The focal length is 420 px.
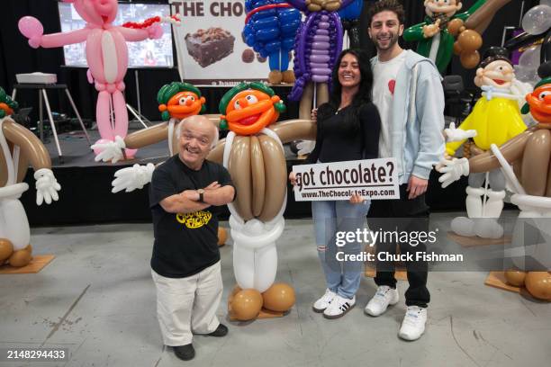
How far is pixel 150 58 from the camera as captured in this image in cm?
577

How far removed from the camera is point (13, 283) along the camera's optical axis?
2.56m

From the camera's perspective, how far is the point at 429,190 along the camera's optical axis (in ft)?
12.5

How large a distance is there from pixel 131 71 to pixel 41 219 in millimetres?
3303

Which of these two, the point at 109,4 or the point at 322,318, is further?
the point at 109,4

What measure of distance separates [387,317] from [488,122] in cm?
151

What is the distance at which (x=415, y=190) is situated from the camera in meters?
1.81

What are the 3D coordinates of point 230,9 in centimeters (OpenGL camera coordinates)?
(-57, 219, -523)

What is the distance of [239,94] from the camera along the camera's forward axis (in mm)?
1996

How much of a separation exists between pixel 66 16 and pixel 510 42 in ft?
16.5

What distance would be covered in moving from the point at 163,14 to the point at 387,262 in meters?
4.76

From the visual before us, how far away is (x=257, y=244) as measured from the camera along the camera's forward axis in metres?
2.02

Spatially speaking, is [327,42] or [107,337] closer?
[107,337]

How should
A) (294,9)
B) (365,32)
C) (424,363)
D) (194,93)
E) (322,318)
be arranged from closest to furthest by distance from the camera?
1. (424,363)
2. (322,318)
3. (194,93)
4. (294,9)
5. (365,32)

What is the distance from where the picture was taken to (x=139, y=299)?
7.76ft

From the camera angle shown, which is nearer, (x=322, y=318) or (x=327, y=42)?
(x=322, y=318)

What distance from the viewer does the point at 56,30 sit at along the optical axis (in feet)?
20.0

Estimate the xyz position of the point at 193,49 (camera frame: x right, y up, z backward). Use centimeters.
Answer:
(-105, 171, -531)

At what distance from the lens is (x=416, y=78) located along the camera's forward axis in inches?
68.3

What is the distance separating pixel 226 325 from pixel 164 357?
36 cm

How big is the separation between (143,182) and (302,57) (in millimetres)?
1507

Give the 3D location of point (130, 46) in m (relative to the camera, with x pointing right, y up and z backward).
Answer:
(-1.98, 1.87, -5.66)

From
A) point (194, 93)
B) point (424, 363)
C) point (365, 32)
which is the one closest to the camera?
point (424, 363)
